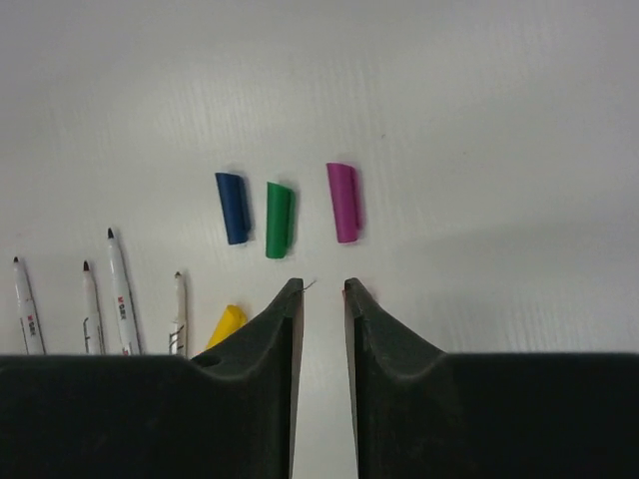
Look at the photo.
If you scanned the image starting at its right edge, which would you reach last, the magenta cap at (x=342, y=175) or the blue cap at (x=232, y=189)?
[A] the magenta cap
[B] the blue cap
[B]

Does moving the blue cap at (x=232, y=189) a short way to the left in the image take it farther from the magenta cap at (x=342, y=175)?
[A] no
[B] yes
[B]

